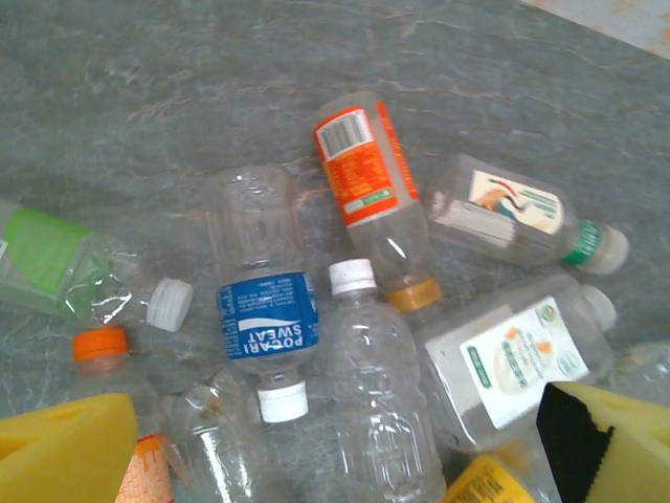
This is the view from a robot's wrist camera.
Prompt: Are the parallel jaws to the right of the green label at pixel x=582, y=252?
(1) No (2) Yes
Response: 1

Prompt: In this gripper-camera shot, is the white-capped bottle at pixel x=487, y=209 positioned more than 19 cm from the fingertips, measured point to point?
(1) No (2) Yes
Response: 2

